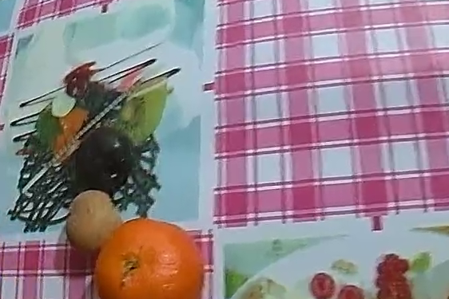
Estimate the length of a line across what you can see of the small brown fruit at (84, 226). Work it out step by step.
Physical span: about 2.4 cm
Opposite edges: (70, 243), (109, 197)
Span in pixels = sqrt((109 - 70)^2 + (243 - 197)^2) = 60 px
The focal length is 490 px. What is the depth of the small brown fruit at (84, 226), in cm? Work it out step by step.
Depth = focal length * physical span / span in pixels = 490 * 2.4 / 60 = 19.6 cm
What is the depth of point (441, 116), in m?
0.178
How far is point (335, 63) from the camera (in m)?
0.195
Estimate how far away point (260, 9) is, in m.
0.212
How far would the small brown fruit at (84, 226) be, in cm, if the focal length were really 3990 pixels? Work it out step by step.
Depth = focal length * physical span / span in pixels = 3990 * 2.4 / 60 = 159.6 cm
